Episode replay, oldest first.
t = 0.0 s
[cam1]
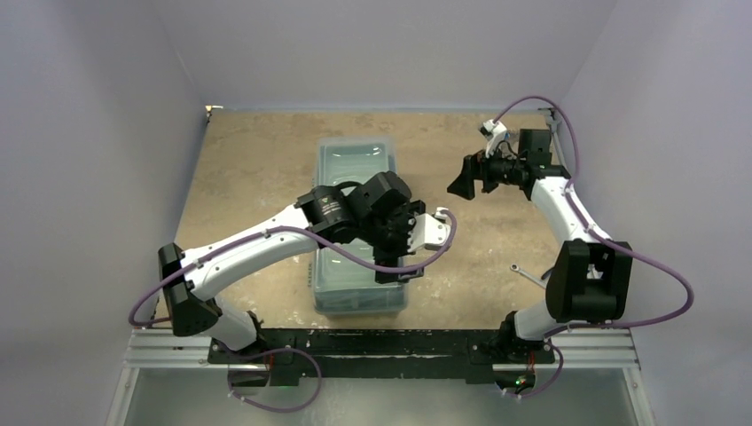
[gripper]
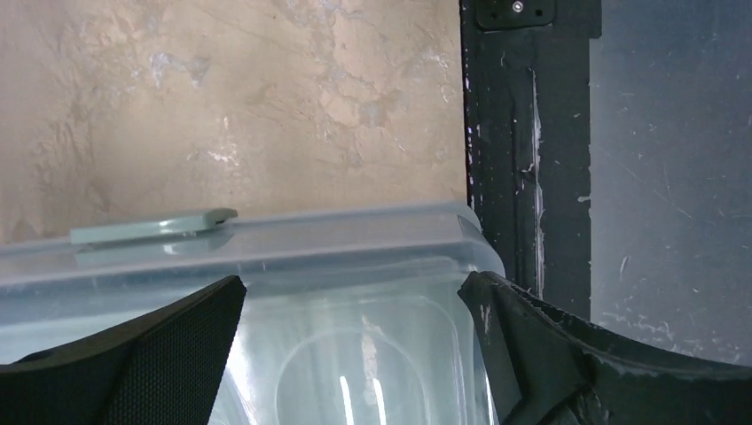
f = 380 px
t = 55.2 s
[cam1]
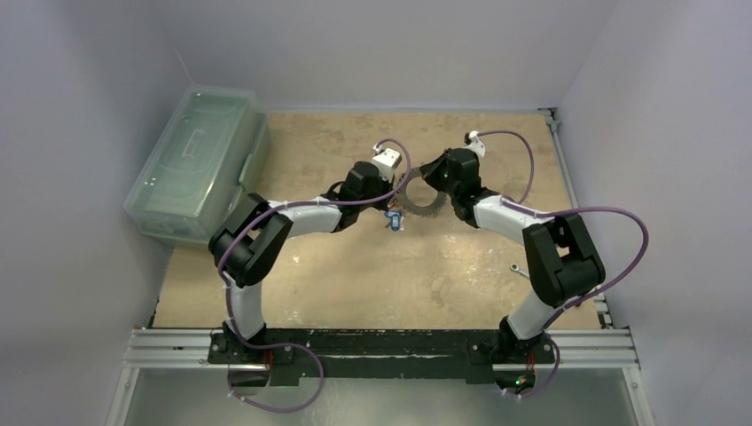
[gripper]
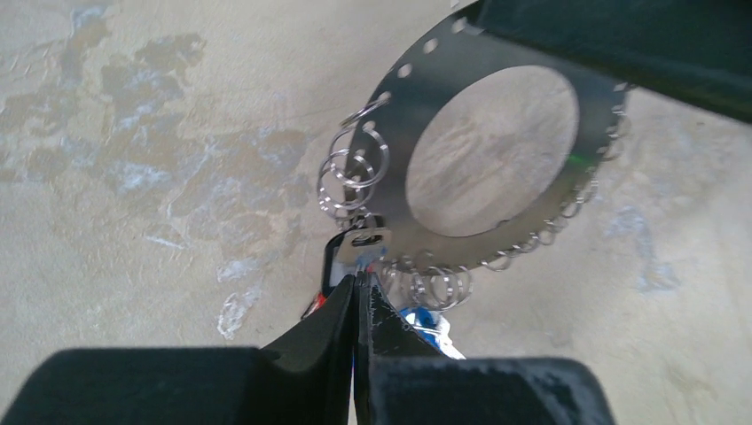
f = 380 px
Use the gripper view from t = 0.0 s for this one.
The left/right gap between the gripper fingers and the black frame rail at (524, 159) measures 6 in right.
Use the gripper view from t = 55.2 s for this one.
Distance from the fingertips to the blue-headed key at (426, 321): 3 in.
